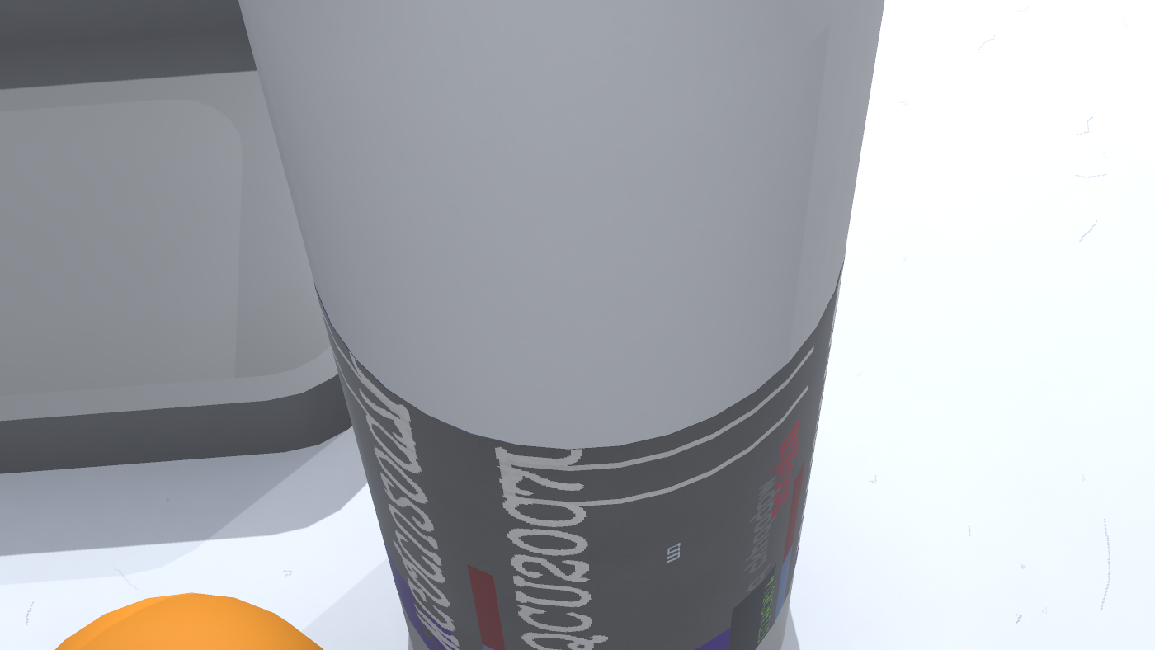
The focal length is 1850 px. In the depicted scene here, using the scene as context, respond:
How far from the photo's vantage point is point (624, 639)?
0.342m

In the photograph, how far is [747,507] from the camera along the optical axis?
31.8cm

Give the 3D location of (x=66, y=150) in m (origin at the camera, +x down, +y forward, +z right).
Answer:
(-0.048, 0.508, -0.140)

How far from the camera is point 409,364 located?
10.75 inches

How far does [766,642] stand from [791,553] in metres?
0.031

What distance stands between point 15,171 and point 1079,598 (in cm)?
29.9

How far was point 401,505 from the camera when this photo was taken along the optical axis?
12.84 inches

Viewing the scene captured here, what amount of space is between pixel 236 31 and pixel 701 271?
0.314 meters

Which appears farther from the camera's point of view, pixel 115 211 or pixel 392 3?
pixel 115 211

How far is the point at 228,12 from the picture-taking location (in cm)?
52.2

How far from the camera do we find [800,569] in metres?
0.437

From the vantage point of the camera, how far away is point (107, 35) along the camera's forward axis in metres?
0.526

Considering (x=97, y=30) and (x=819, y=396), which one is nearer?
(x=819, y=396)

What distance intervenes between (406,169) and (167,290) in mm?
267

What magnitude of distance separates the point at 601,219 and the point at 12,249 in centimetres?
30.1

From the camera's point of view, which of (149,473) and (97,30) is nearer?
(149,473)

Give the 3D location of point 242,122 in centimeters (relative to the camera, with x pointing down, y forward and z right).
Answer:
(-5.6, 51.1, -9.2)

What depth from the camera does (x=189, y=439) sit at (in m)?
0.450

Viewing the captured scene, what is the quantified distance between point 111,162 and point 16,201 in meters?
0.027

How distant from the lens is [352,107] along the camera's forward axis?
224 mm

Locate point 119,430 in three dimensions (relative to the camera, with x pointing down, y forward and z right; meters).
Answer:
(0.025, 0.444, -0.110)

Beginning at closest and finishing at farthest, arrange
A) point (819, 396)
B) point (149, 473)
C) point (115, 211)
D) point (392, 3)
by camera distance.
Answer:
point (392, 3), point (819, 396), point (149, 473), point (115, 211)

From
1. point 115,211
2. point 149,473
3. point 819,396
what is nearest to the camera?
point 819,396
